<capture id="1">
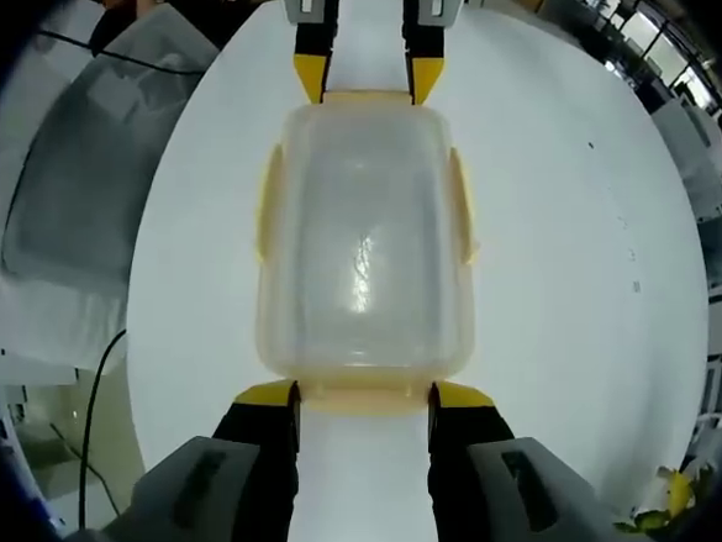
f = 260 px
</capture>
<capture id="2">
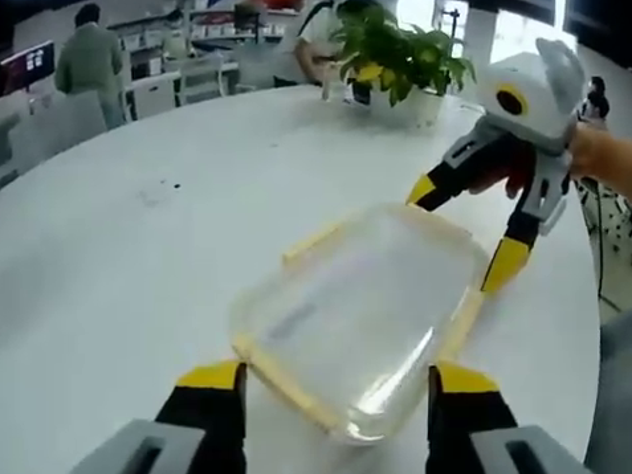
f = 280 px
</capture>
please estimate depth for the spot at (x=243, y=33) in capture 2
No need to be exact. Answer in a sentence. The distance from the camera to the spot at (x=243, y=33) in capture 2 comes out to 402 centimetres.
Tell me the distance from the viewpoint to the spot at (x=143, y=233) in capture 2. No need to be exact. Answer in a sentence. The spot at (x=143, y=233) in capture 2 has a depth from the camera of 30 centimetres.
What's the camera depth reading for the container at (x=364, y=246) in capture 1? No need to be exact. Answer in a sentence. Looking through the camera, the container at (x=364, y=246) in capture 1 is about 19 centimetres away.
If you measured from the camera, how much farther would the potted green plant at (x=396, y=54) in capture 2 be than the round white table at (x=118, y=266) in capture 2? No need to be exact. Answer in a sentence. The front-to-back separation from the round white table at (x=118, y=266) in capture 2 back to the potted green plant at (x=396, y=54) in capture 2 is 28 centimetres.
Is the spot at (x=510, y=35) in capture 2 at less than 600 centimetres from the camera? yes
